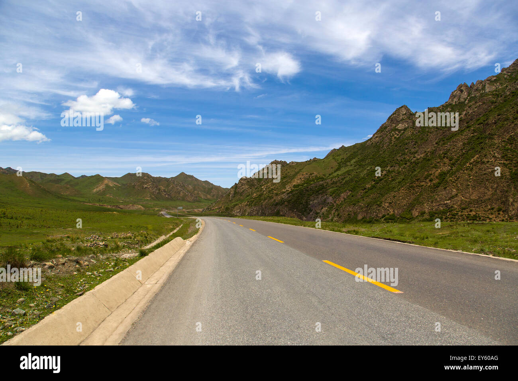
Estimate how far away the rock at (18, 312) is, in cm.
548.4
